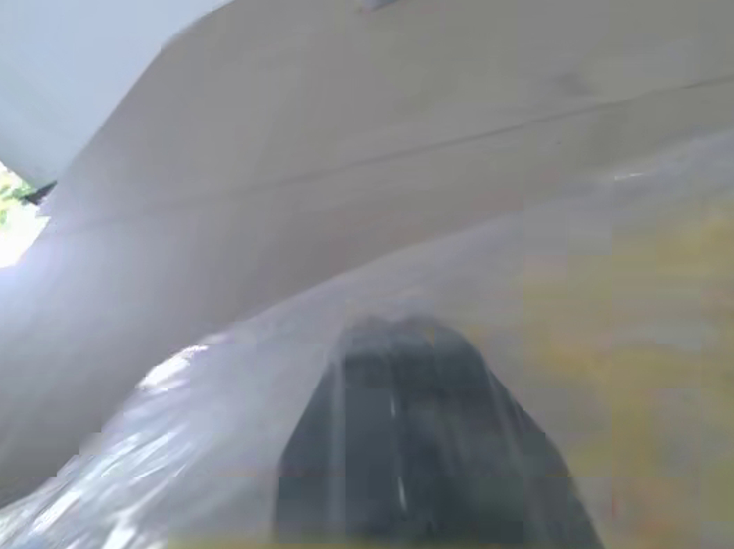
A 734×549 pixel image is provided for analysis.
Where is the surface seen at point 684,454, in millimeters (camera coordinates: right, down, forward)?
(73, 41, 129)

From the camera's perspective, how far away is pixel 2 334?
17.94 inches

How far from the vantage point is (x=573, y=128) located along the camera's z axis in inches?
8.73

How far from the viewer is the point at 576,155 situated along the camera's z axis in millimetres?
211

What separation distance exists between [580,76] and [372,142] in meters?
0.11

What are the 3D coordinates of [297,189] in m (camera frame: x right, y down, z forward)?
(-0.041, -0.050, 0.317)

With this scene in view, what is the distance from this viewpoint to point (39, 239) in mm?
565

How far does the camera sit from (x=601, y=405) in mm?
143

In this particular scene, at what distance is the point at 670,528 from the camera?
0.398 ft

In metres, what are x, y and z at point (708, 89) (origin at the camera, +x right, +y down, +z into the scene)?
(0.119, -0.065, 0.196)

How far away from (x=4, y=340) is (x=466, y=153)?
0.41 meters

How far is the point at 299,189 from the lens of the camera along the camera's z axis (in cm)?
31.6

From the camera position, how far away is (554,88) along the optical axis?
0.801 feet

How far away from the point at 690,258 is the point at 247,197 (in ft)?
0.84

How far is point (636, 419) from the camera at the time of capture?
138mm

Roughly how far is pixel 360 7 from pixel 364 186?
229 millimetres
